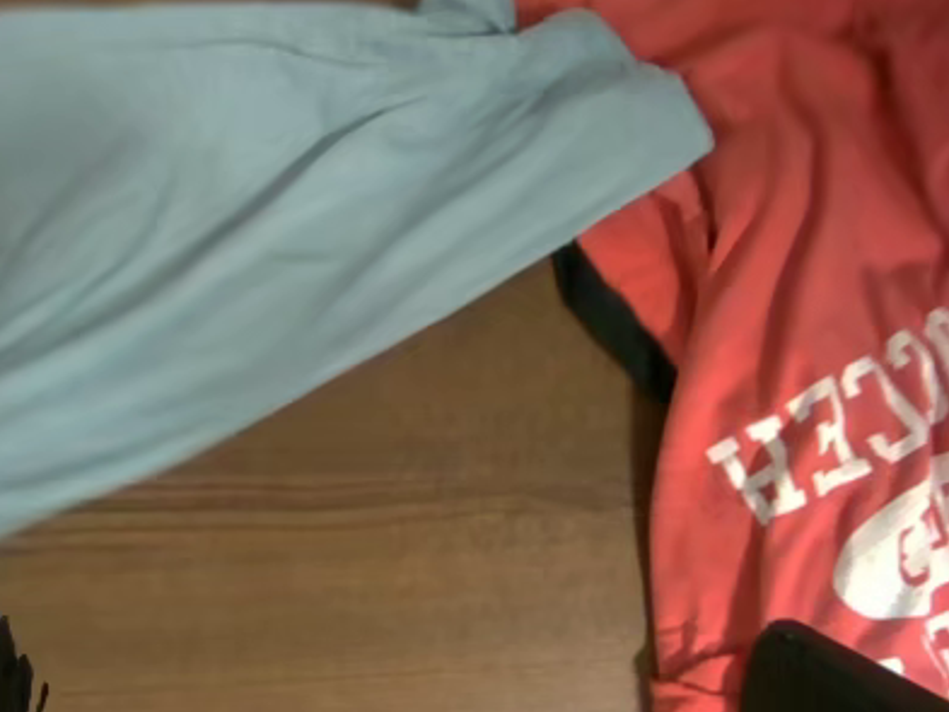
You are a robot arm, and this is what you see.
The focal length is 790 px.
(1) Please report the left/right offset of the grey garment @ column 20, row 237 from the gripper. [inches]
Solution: 7.8 inches left
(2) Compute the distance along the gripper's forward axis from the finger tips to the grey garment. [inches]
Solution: about 13.4 inches
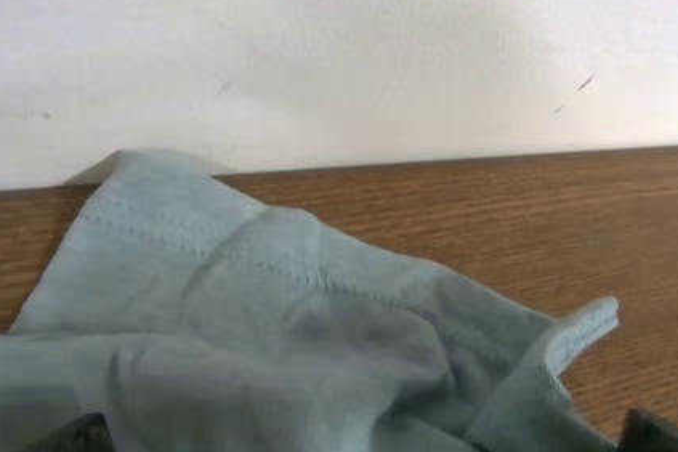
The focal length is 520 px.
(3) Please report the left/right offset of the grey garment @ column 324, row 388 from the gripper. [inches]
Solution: 0.4 inches left
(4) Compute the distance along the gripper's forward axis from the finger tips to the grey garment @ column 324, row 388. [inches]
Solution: about 0.9 inches
